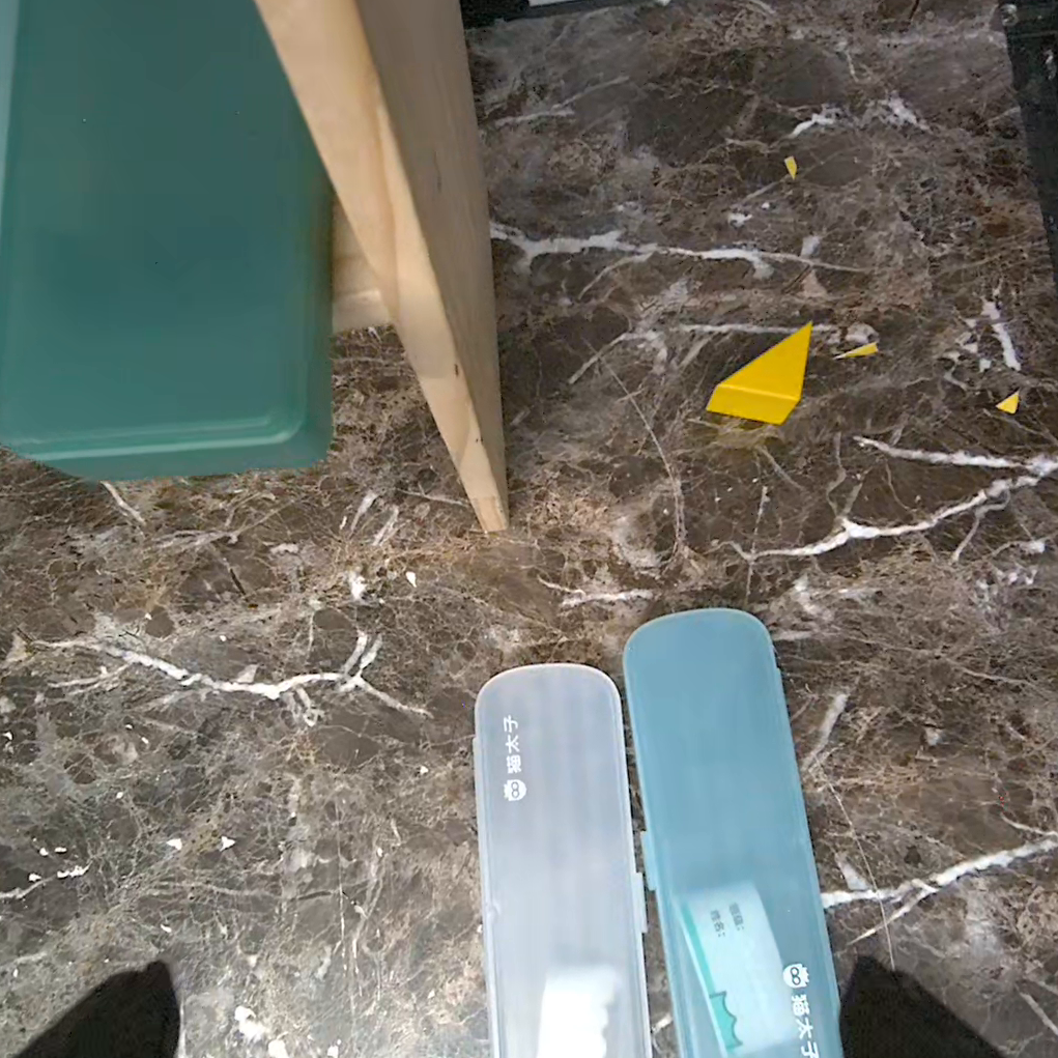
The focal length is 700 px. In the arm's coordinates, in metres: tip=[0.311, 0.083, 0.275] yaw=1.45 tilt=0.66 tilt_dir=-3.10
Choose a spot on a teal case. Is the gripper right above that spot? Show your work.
Teal case: pixel (726, 845)
Going straight down, the gripper lands at: (569, 817)
Error right in the picture ~ 0.074 m
Error up in the picture ~ -0.011 m
Picture right, in the arm's axes = (cos(yaw), sin(yaw)) = (cos(1.45), sin(1.45)) = (0.121, 0.993)
Picture up, in the arm's axes = (-sin(yaw), cos(yaw)) = (-0.993, 0.121)
Move = error right * picture right + error up * picture up = 0.074 * (0.121, 0.993) + (-0.011) * (-0.993, 0.121) = (0.020, 0.072) m
Target = tip + move = (0.311, 0.083) + (0.020, 0.072) = (0.331, 0.155) m
Length of the move = sqrt(0.020**2 + 0.072**2) = 0.075 m
Lined up (within 0.02 m)? 0.075 >= 0.02, so no
